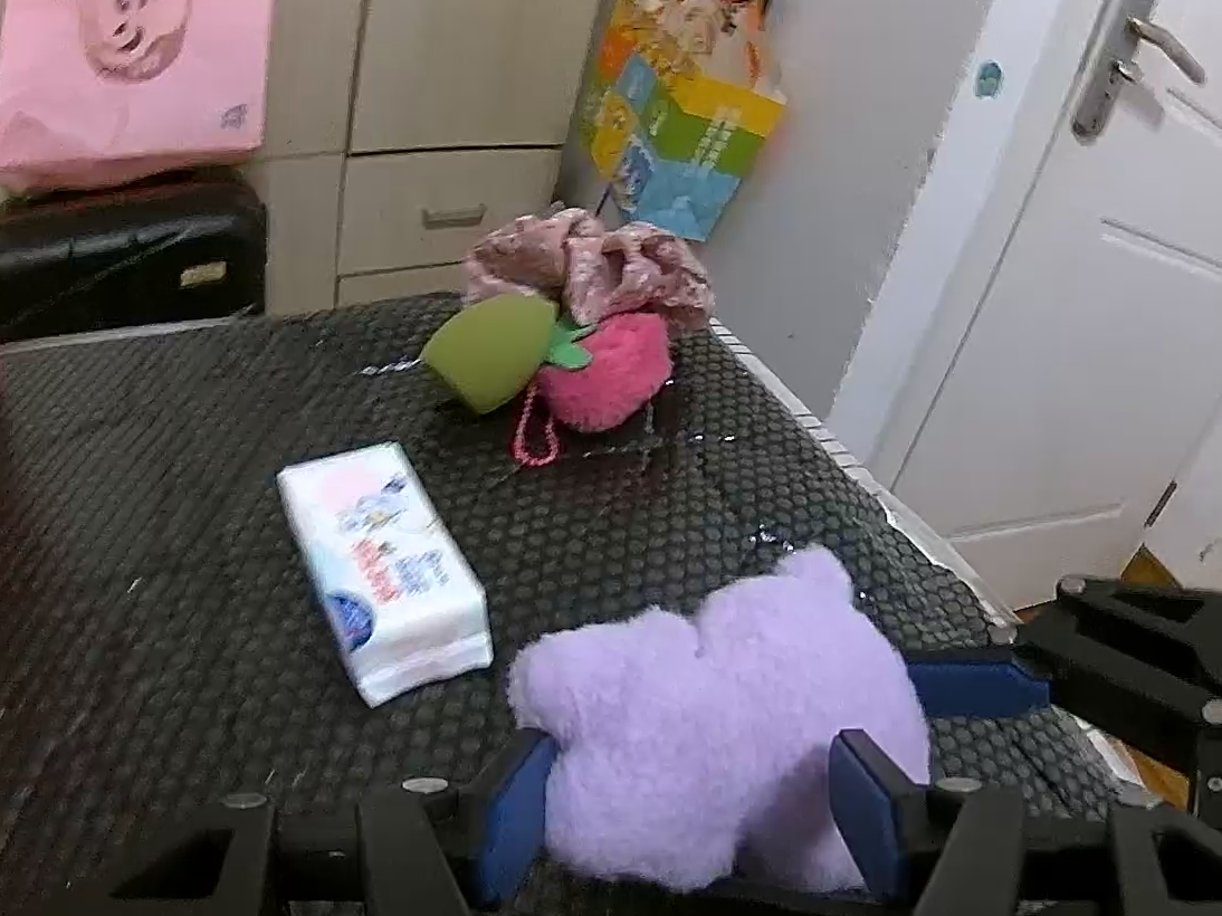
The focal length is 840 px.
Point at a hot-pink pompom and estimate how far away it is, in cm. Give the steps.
Pixel: (629, 349)
Endpoints: (586, 337), (638, 407)
Apparent size = √((638 − 586)² + (407 − 337)²) = 87 px
Actual size ≈ 3.4 cm
Depth = focal length × actual size ÷ apparent size = 840 × 3.4 ÷ 87 = 32.8 cm
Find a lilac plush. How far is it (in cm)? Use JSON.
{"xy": [690, 732], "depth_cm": 15.8}
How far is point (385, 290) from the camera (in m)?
1.156
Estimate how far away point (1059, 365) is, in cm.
96.6
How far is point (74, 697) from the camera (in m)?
0.186
